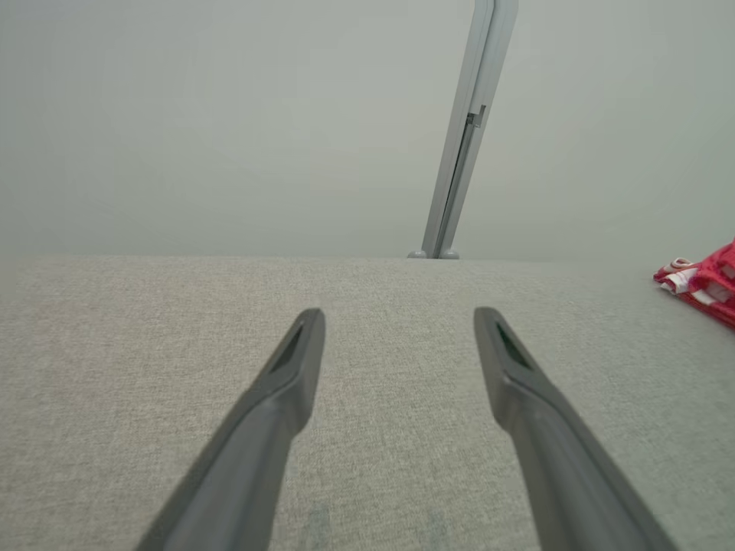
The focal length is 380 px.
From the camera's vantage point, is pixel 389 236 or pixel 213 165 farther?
pixel 389 236

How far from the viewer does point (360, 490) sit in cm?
15.9

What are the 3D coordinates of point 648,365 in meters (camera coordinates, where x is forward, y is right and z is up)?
(0.253, 0.212, -0.067)

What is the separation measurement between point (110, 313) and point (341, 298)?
0.500 feet

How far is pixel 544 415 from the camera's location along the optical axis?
6.6 centimetres

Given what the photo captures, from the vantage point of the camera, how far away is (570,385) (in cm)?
22.7

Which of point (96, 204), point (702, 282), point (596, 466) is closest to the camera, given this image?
point (596, 466)

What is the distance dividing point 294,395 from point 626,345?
297 mm

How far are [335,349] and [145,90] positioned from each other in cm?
47.7

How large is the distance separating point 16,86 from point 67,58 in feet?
0.24

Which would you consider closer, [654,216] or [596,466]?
[596,466]

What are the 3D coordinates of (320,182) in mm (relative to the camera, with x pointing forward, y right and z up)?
(620, -70, 149)

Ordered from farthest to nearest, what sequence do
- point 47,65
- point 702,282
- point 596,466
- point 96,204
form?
1. point 96,204
2. point 47,65
3. point 702,282
4. point 596,466

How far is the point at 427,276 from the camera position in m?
0.35

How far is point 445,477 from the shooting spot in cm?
16.6

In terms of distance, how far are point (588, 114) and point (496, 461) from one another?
27.49 inches

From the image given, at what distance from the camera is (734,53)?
0.62 meters

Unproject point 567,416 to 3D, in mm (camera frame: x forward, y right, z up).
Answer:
(65, 38, -26)

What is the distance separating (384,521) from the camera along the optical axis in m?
0.15

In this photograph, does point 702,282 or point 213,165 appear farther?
point 213,165

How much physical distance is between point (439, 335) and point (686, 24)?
0.77 metres

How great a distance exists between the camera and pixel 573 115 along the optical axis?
2.111 feet

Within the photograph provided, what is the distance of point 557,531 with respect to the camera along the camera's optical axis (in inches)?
2.09
